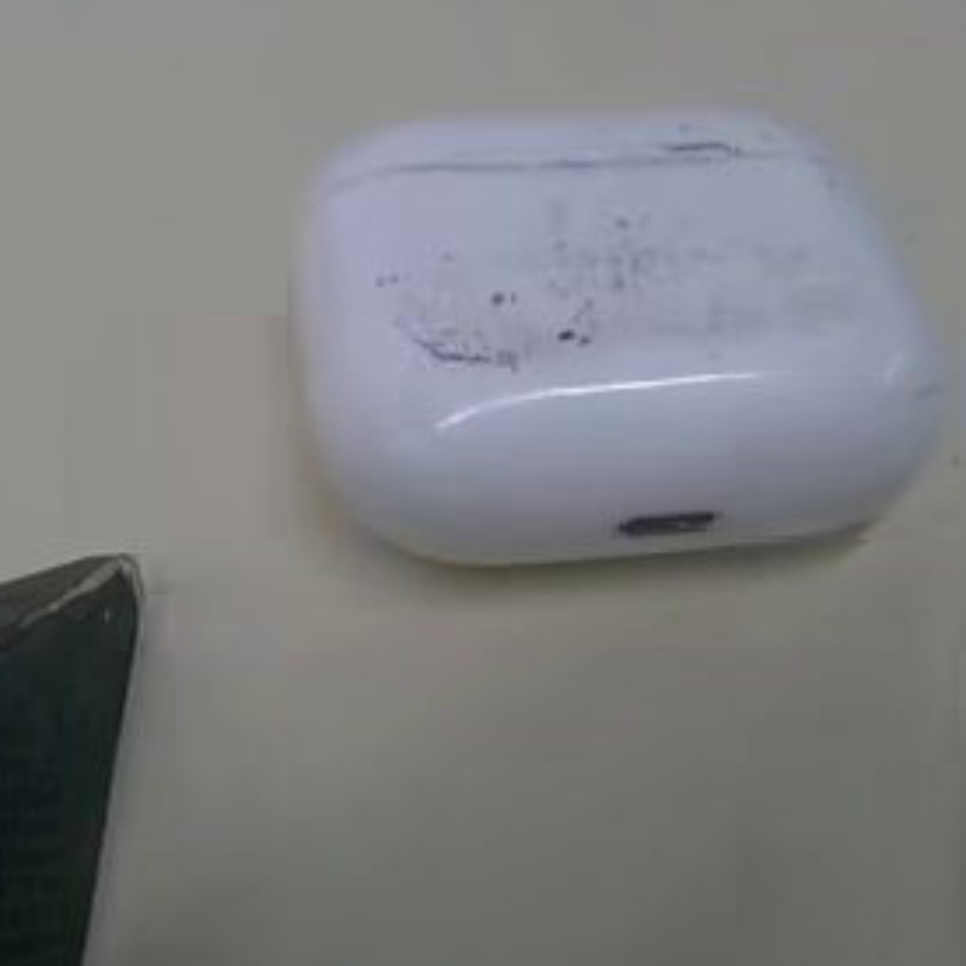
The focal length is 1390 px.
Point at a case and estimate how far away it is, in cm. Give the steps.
Pixel: (610, 337)
Edges: (297, 351), (923, 323)
Apparent size = √((923 - 297)² + (351 - 323)²) = 627 px
Real size ≈ 4.8 cm
Depth = focal length × real size / apparent size = 1390 × 4.8 / 627 = 10.6 cm
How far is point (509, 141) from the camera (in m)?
0.114
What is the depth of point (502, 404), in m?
0.098
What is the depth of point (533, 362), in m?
0.099
